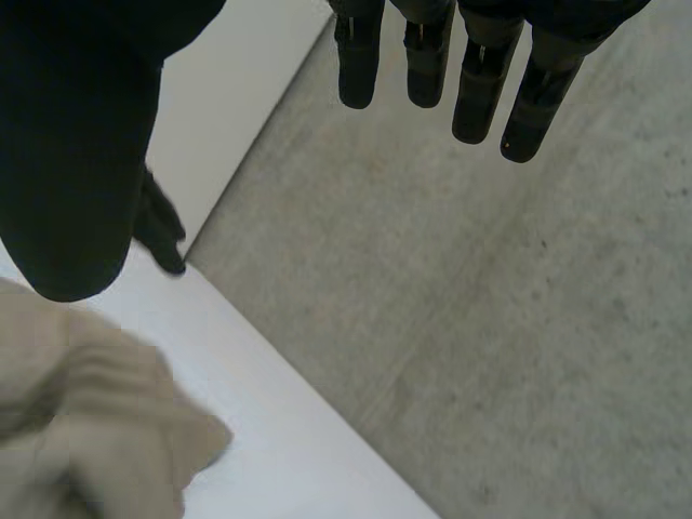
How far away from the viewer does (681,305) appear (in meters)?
0.544

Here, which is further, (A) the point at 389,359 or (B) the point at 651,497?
(A) the point at 389,359

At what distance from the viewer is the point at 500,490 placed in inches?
23.68

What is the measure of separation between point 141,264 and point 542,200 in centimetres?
74.7

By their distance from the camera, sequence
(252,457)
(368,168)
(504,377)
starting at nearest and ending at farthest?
1. (252,457)
2. (504,377)
3. (368,168)

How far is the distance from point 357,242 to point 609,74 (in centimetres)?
48.1

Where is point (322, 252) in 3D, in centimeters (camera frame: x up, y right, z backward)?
(0.7, -3.8, -83.4)

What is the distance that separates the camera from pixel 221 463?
1.548 ft

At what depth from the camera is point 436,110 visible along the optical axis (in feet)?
2.525

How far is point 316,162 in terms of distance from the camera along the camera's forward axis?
886 mm

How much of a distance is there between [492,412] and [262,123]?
0.752 m

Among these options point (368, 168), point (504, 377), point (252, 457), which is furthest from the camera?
point (368, 168)

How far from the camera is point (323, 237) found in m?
0.840

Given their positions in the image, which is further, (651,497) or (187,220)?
(187,220)

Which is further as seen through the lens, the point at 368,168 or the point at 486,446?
the point at 368,168

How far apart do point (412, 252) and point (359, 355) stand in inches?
7.99

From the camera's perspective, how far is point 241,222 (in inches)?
37.71

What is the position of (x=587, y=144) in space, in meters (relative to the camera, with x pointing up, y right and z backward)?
(0.169, 0.370, -0.638)

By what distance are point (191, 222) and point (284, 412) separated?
52.8 cm

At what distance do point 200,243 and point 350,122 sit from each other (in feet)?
1.484

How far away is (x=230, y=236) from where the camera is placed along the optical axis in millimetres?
967

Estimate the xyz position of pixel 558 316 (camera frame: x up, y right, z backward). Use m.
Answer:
(-0.087, 0.312, -0.611)

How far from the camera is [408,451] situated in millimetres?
676
